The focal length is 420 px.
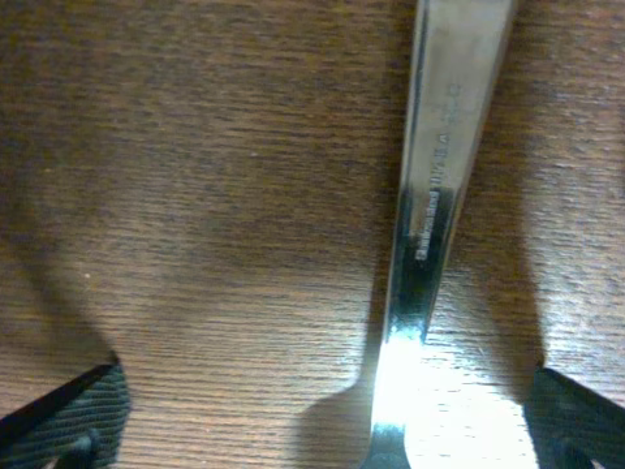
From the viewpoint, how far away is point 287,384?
0.10 m

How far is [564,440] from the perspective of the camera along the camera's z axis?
0.08 meters

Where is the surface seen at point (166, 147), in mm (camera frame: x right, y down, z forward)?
(-27, -16, 79)

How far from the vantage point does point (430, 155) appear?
0.254 ft

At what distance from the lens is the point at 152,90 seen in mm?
76

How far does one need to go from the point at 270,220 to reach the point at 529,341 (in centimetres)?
6.3

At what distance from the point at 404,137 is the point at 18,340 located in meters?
0.10

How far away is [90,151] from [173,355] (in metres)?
0.05

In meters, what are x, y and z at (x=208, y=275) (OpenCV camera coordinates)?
(-0.022, 0.009, 0.089)

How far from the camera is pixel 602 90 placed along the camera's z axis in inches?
2.88

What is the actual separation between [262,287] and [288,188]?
0.02 meters

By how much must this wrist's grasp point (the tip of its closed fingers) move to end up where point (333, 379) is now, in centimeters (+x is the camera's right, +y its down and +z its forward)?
(0.3, -0.1, 0.3)

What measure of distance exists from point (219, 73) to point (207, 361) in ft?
0.20

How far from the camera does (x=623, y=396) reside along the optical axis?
97mm

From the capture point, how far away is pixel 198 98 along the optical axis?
2.99 inches

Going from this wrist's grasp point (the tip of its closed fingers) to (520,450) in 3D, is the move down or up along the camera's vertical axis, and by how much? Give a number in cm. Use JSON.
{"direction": "down", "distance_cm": 2.0}

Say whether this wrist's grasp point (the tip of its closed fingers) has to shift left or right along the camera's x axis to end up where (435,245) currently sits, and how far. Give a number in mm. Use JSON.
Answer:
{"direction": "right", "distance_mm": 23}

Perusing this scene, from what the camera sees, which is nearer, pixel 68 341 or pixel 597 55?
pixel 597 55

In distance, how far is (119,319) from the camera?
3.68 inches

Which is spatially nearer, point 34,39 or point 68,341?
point 34,39

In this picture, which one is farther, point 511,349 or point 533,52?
point 511,349

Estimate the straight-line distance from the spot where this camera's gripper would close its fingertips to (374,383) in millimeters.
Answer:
13

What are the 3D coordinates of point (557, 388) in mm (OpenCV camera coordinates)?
(48, 30, 81)

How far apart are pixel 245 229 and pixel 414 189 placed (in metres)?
0.03

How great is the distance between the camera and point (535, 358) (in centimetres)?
9.4
